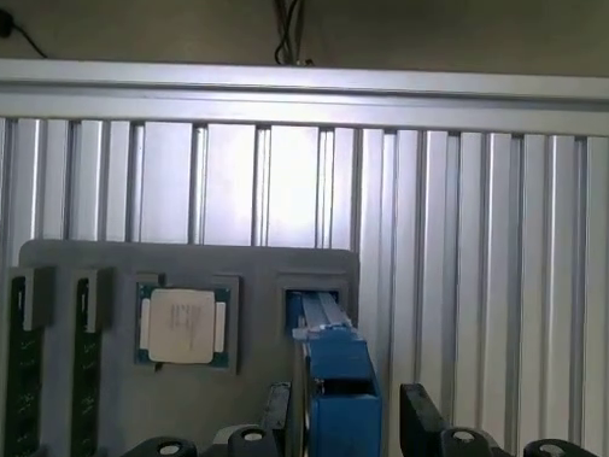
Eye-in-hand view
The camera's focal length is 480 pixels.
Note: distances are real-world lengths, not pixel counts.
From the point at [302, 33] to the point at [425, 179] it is 95 centimeters.
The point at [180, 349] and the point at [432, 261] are 16 centimeters apart.
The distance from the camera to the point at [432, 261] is 29 centimeters.
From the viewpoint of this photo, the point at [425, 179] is 29 centimeters away.
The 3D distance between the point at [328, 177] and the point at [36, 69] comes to 19 centimeters.
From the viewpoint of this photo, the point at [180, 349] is 27 centimeters away.
